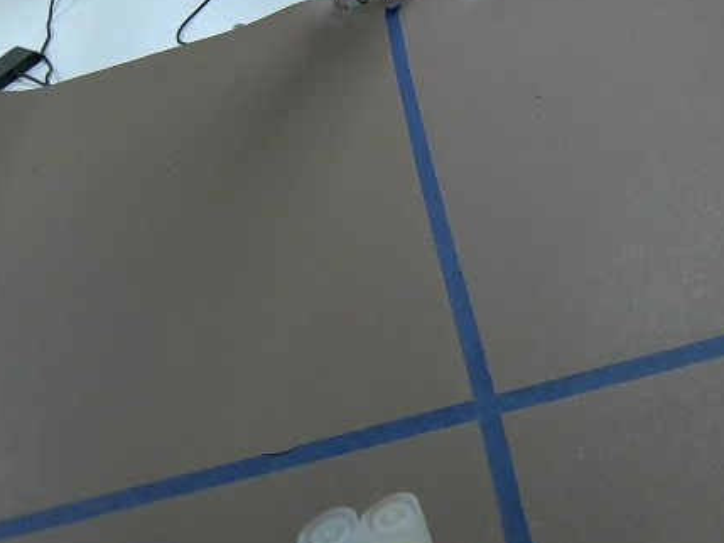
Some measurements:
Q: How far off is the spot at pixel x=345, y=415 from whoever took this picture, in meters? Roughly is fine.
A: 0.37 metres
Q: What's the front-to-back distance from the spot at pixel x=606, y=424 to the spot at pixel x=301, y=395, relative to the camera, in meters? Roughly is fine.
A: 0.06 metres
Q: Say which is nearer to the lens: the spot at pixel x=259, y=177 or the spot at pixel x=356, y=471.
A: the spot at pixel x=356, y=471
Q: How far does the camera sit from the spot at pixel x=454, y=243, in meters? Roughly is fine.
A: 0.42 metres
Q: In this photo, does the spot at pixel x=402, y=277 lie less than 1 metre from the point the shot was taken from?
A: yes
